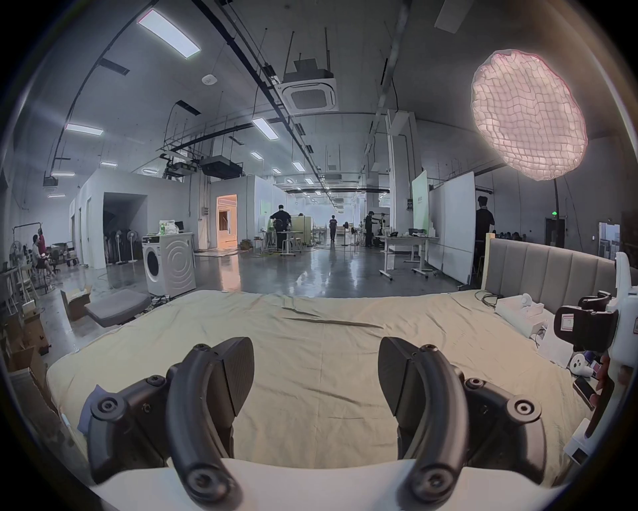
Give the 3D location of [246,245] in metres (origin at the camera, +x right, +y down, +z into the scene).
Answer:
(-2.705, -0.415, 6.733)

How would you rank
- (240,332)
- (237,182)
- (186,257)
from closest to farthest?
1. (240,332)
2. (186,257)
3. (237,182)

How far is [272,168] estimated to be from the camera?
736.4 cm

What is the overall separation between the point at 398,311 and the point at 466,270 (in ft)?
8.192

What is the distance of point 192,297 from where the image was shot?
96.5 cm

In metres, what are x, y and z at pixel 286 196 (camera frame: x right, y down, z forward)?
(-1.349, -2.497, 7.536)

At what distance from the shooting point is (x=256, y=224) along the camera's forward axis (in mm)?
6868

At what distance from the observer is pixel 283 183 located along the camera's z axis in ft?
24.821

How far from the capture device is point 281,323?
732 mm

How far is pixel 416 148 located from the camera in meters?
5.147

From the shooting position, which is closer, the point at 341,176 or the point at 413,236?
the point at 413,236

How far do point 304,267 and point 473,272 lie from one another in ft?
10.945

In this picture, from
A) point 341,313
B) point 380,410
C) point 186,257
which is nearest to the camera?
point 380,410

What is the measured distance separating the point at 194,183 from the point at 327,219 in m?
5.604

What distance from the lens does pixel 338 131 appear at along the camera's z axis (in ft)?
20.113

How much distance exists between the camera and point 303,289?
9.178 ft

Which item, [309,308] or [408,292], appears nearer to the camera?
[309,308]

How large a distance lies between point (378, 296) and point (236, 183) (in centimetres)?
692.2

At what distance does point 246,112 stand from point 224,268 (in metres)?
4.376

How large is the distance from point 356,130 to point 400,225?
3911 mm

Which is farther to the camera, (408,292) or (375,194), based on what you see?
(375,194)

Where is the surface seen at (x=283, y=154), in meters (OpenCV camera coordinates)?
(-1.425, -4.141, 6.884)

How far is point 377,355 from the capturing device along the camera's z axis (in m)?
0.514
